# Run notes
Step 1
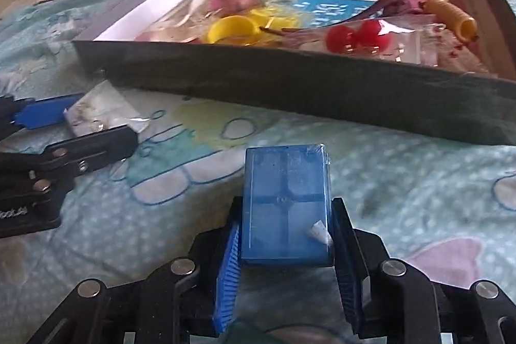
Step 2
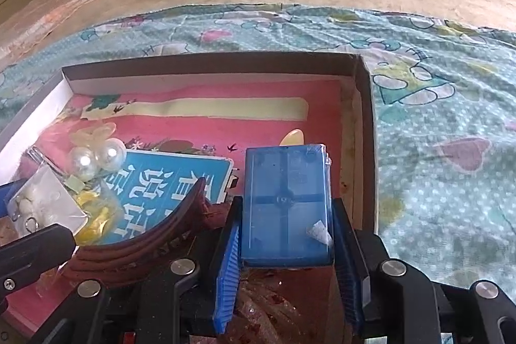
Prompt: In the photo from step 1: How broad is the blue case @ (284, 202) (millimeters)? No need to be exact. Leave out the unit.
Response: 29

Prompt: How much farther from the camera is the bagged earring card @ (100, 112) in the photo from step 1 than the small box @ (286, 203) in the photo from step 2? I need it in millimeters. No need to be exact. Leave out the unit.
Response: 67

